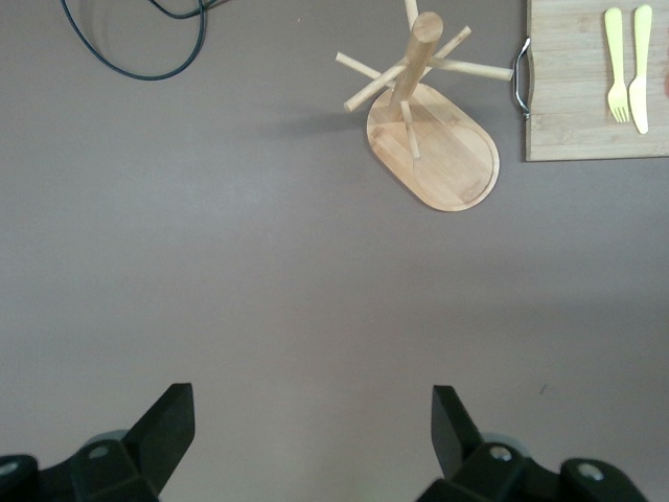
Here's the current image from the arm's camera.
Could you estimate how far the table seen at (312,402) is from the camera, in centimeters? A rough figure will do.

66 cm from the camera.

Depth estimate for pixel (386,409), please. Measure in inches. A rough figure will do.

Its depth is about 26 in.

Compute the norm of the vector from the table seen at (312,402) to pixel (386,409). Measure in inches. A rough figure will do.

It comes to 5 in.

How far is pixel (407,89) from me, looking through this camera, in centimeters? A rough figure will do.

Depth: 45 cm.

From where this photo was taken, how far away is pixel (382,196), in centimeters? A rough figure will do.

The depth is 63 cm.

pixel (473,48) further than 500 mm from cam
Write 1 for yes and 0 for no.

1

